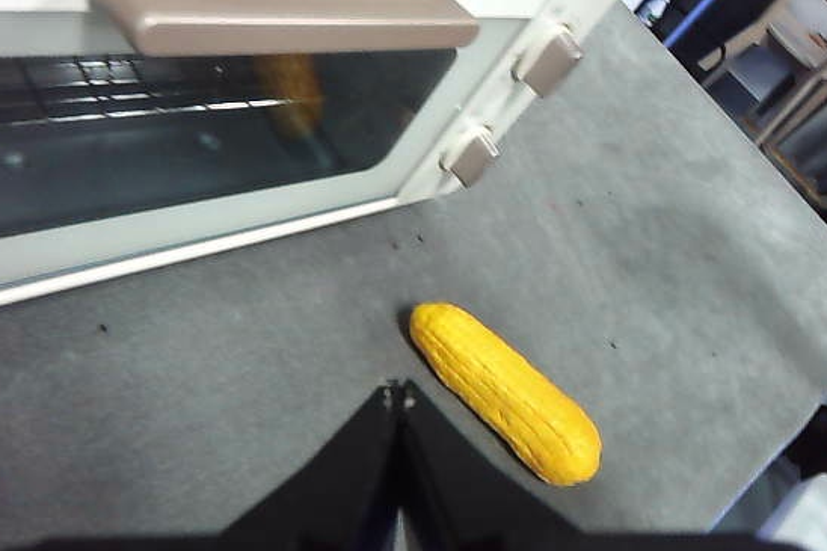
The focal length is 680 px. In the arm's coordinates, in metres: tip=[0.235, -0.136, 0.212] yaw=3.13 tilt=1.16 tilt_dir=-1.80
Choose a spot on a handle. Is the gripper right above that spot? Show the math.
Handle: at (169, 14)
Spot straight below the gripper: below the picture
Offset right in the picture ≈ -0.063 m
Offset up in the picture ≈ 0.096 m
Picture right, in the arm's axes = (cos(yaw), sin(yaw)) = (cos(3.13), sin(3.13)) = (-1.000, 0.012)
Picture up, in the arm's axes = (-sin(yaw), cos(yaw)) = (-0.012, -1.000)
Move = offset right × picture right + offset up × picture up = -0.063 × (-1.000, 0.012) + 0.096 × (-0.012, -1.000) = (0.062, -0.097) m
Goal = tip + move = (0.235, -0.136) + (0.062, -0.097) = (0.297, -0.233) m
Distance to move = √(0.062² + (-0.097)²) = 0.115 m
Lined up (within 0.02 m)? 0.115 ≥ 0.02, so no
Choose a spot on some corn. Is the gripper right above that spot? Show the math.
Corn: at (542, 423)
Spot straight below the gripper: below the picture
Offset right in the picture ≈ 0.163 m
Offset up in the picture ≈ 0.126 m
Picture right, in the arm's axes = (cos(yaw), sin(yaw)) = (cos(3.13), sin(3.13)) = (-1.000, 0.012)
Picture up, in the arm's axes = (-sin(yaw), cos(yaw)) = (-0.012, -1.000)
Move = offset right × picture right + offset up × picture up = 0.163 × (-1.000, 0.012) + 0.126 × (-0.012, -1.000) = (-0.165, -0.124) m
Goal = tip + move = (0.235, -0.136) + (-0.165, -0.124) = (0.070, -0.260) m
Distance to move = √((-0.165)² + (-0.124)²) = 0.206 m
Lined up (within 0.02 m)? 0.206 ≥ 0.02, so no
